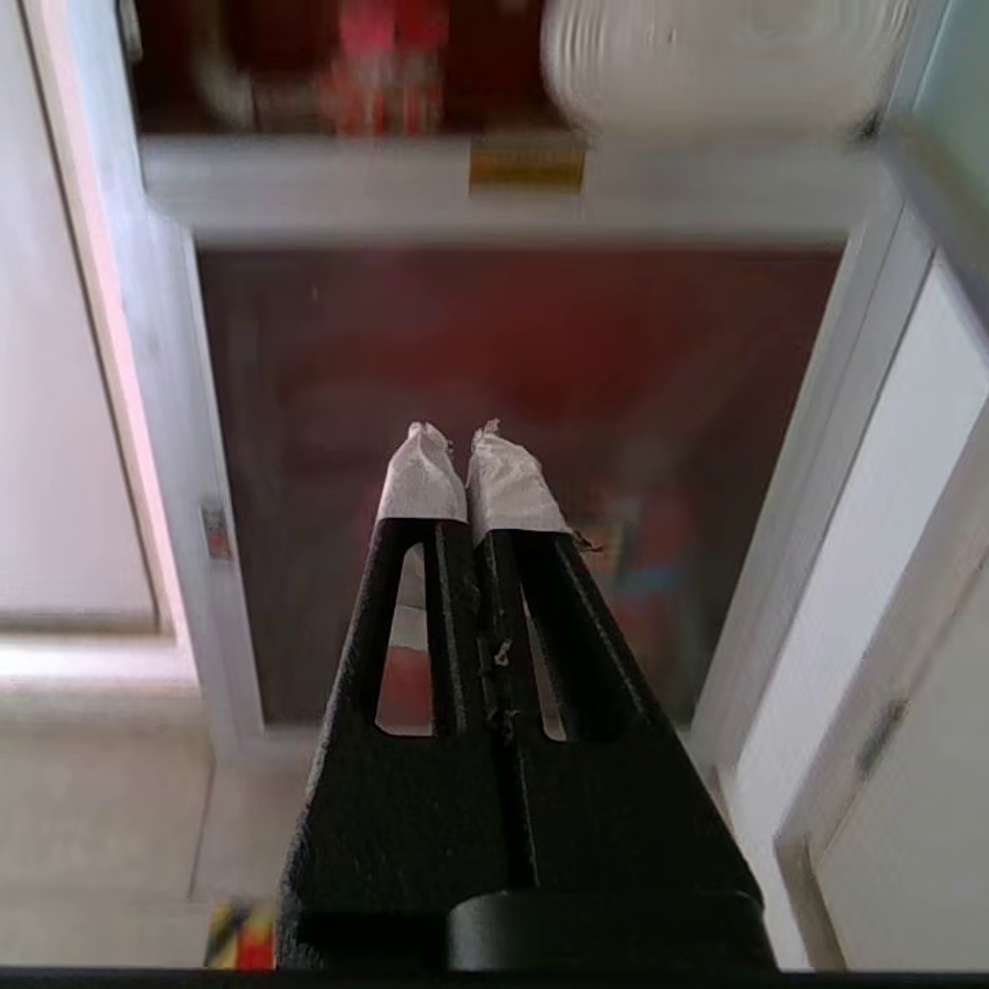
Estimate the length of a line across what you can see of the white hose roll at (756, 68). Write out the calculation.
Real size ≈ 26.3 cm
Edges: (544, 68), (893, 68)
Size in pixels = 893 - 544 = 349 px
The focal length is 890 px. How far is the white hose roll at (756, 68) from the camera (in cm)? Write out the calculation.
Distance from the camera = focal length × real size / size in pixels = 890 × 26.3 / 349 = 67.1 cm
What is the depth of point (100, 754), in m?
1.390
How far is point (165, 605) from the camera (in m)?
1.304
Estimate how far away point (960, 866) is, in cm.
73.8
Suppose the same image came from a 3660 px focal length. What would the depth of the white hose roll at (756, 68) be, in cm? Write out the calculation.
Distance from the camera = focal length × real size / size in pixels = 3660 × 26.3 / 349 = 275.8 cm
